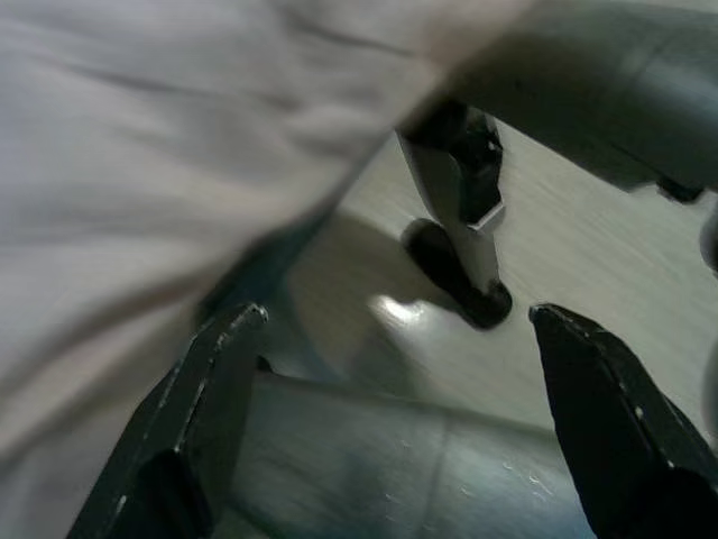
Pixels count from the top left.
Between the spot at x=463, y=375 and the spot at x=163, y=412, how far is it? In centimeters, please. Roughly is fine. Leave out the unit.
62
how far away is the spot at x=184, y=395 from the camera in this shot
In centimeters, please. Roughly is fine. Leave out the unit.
7
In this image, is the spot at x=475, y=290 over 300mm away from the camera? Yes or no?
Yes.
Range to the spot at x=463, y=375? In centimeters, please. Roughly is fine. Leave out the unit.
65
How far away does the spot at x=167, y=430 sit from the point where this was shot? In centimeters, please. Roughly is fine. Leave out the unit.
7
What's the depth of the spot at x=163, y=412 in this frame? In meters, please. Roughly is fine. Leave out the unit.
0.07
